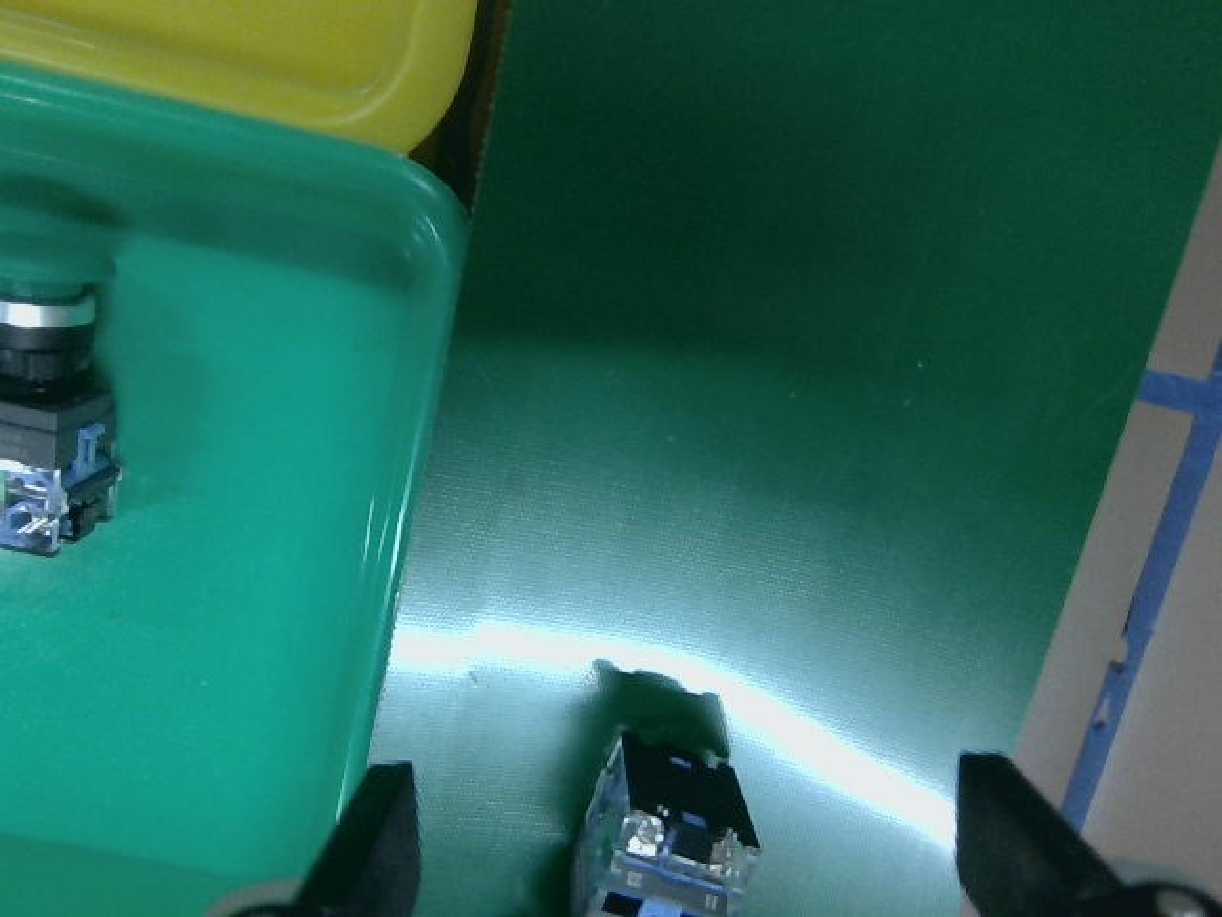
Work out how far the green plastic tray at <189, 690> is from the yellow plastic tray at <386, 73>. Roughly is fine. 19 centimetres
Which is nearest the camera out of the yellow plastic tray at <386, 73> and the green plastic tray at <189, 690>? the yellow plastic tray
